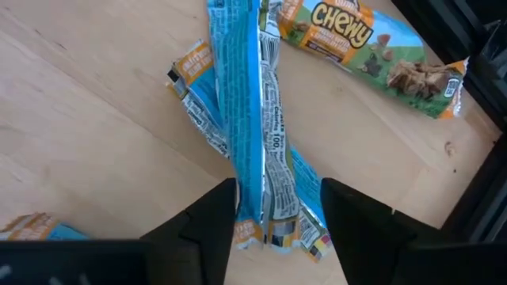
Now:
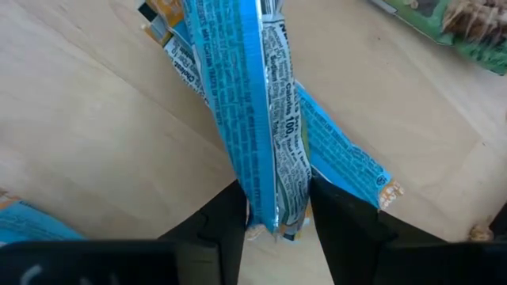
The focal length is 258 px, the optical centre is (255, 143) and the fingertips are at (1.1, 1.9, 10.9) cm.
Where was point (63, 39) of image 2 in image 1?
[99, 98]
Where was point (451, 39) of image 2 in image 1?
[395, 92]
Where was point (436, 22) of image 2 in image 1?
[381, 81]
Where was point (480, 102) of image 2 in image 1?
[423, 137]
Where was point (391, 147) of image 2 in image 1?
[354, 175]
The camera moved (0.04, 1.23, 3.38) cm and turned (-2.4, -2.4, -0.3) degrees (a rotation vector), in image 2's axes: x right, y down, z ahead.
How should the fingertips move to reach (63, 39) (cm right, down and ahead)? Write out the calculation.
Match in image 1: (99, 98)
Lens distortion: small
Corrected for the turn = (99, 98) rotated by (2.4, 2.4, 0.3) degrees = (112, 87)
Disparity in x = 112 - 63 = 49 px
Pixels from centre = 112 - 255 = -143 px
Depth = (focal length * move right - pixels from centre * move ahead) / disparity = (258 * 0.04 - (-143) * 3.38) / 49 = (10.32 - (-483.34)) / 49 = 493.66 / 49 = 10.1 cm
Right of the camera = (x - centre x) * depth / focal length = (63 - 255) * 10.1 / 258 = -7.5 cm
Down from the camera = (y - centre y) * depth / focal length = (39 - 143) * 10.1 / 258 = -4.1 cm
From the fingertips = (right, down, depth) - fingertips = (-7.5, -4.1, 10.1) - (1.1, 1.9, 10.9) = (-8.6, -6.0, -0.8) cm
Would closing now pinch that exact spot? no
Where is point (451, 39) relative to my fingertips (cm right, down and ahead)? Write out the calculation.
Match in image 1: (395, 92)
Lens distortion: small
Corrected for the turn = (395, 92) rotated by (2.4, 2.4, 0.3) degrees = (411, 80)
Disparity in y = 80 - 39 = 41 px
Pixels from centre = 80 - 143 = -63 px
Depth = (focal length * move down - pixels from centre * move ahead) / disparity = (258 * 1.23 - (-63) * 3.38) / 41 = (317.34 - (-212.94)) / 41 = 530.28 / 41 = 12.9 cm
Right of the camera = (x - centre x) * depth / focal length = (451 - 255) * 12.9 / 258 = 9.8 cm
Down from the camera = (y - centre y) * depth / focal length = (39 - 143) * 12.9 / 258 = -5.2 cm
From the fingertips = (right, down, depth) - fingertips = (9.8, -5.2, 12.9) - (1.1, 1.9, 10.9) = (8.7, -7.1, 2.0) cm
Would closing now pinch that exact spot? no
